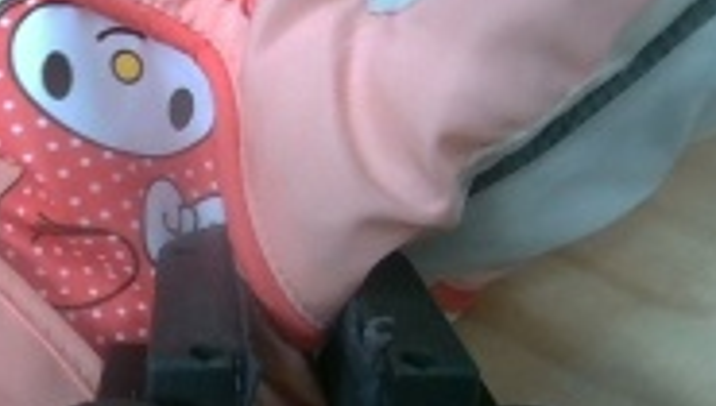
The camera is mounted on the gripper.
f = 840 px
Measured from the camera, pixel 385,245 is 0.088 metres away.
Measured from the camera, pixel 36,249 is 0.085 metres away.
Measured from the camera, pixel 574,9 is 0.075 metres away.
